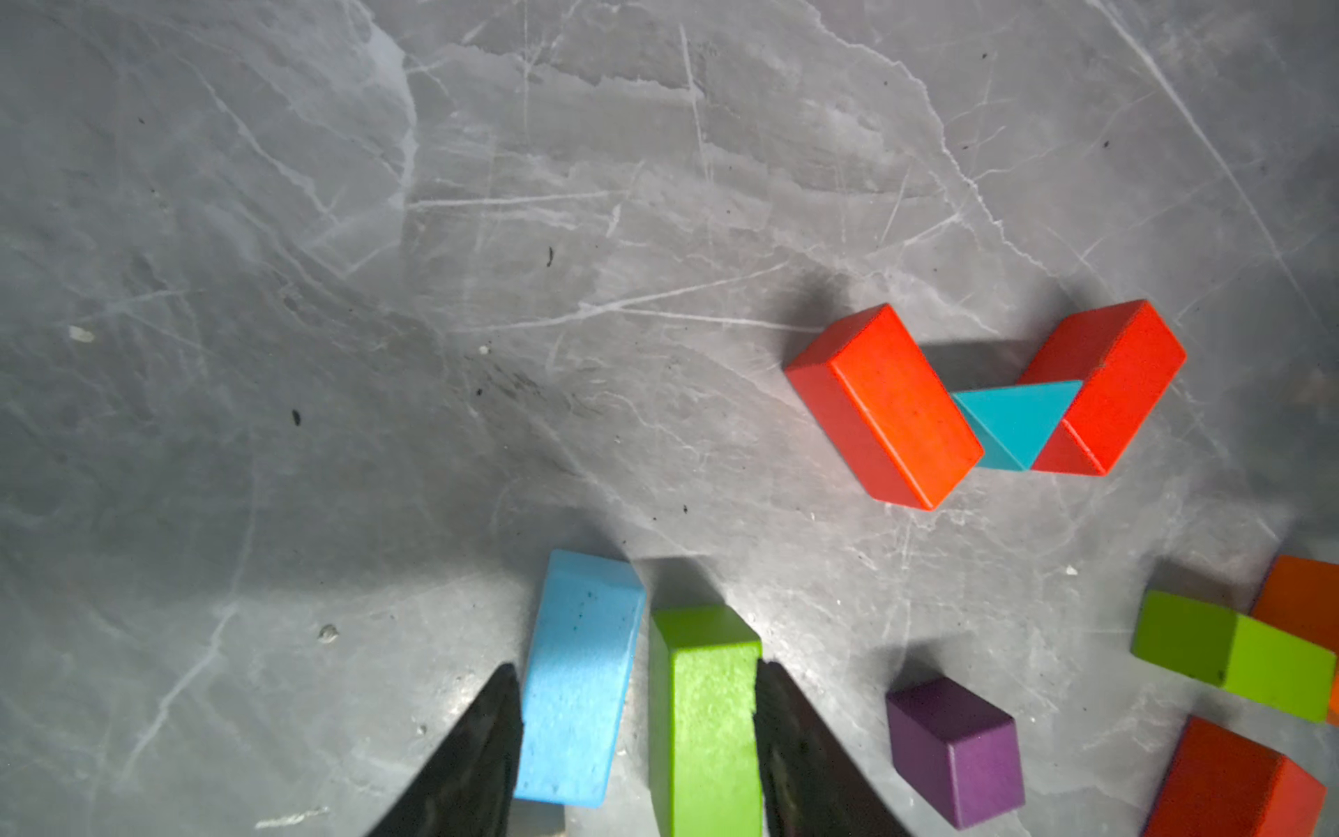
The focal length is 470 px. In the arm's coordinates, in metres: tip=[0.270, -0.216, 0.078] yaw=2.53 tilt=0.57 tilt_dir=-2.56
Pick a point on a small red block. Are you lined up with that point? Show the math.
Small red block: pixel (862, 376)
Going straight down, the gripper lands at: (623, 619)
Error right in the picture ~ 0.076 m
Error up in the picture ~ 0.066 m
Picture right, in the arm's axes = (cos(yaw), sin(yaw)) = (cos(2.53), sin(2.53)) = (-0.819, 0.574)
Picture up, in the arm's axes = (-sin(yaw), cos(yaw)) = (-0.574, -0.819)
Move = error right * picture right + error up * picture up = 0.076 * (-0.819, 0.574) + 0.066 * (-0.574, -0.819) = (-0.100, -0.010) m
New position = tip + move = (0.270, -0.216) + (-0.100, -0.010) = (0.170, -0.226) m
Length of the move = sqrt((-0.100)**2 + (-0.010)**2) = 0.100 m
Lined up (within 0.02 m)? 0.100 >= 0.02, so no
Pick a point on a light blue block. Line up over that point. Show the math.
Light blue block: pixel (1015, 416)
Going straight down, the gripper lands at: (623, 619)
Error right in the picture ~ 0.135 m
Error up in the picture ~ 0.055 m
Picture right, in the arm's axes = (cos(yaw), sin(yaw)) = (cos(2.53), sin(2.53)) = (-0.819, 0.574)
Picture up, in the arm's axes = (-sin(yaw), cos(yaw)) = (-0.574, -0.819)
Move = error right * picture right + error up * picture up = 0.135 * (-0.819, 0.574) + 0.055 * (-0.574, -0.819) = (-0.142, 0.032) m
New position = tip + move = (0.270, -0.216) + (-0.142, 0.032) = (0.128, -0.184) m
Length of the move = sqrt((-0.142)**2 + 0.032**2) = 0.146 m
Lined up to begin with (within 0.02 m)? 0.146 >= 0.02, so no
